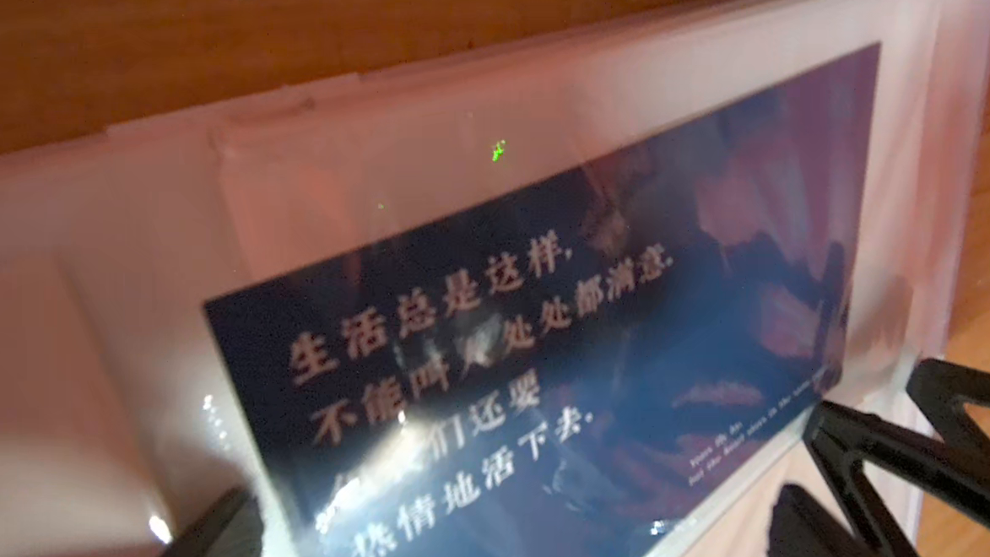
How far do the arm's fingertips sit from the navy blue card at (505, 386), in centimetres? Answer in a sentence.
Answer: The distance separating the navy blue card at (505, 386) from the fingertips is 2 centimetres.
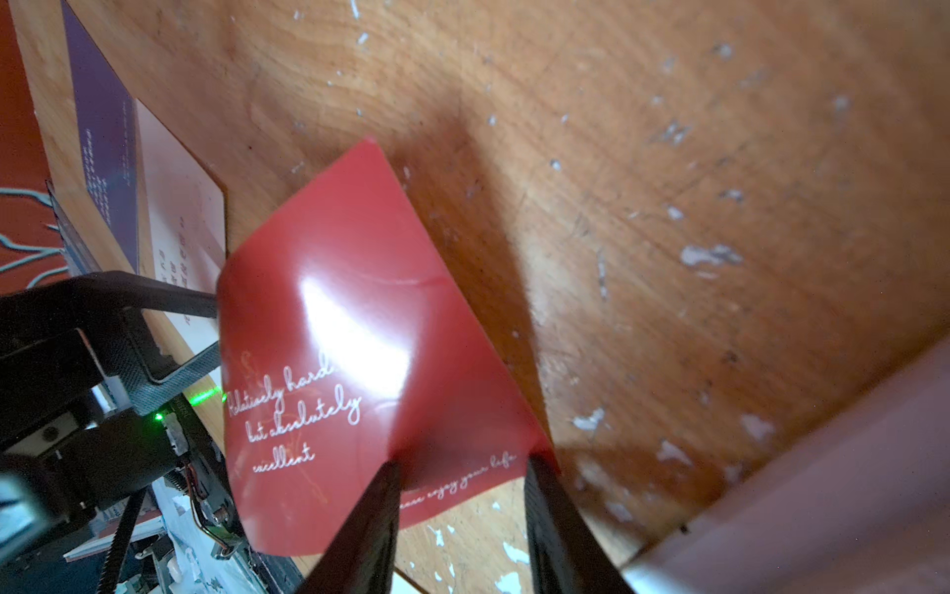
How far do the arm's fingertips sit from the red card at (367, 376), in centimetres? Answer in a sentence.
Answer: The distance separating the red card at (367, 376) from the fingertips is 4 centimetres.
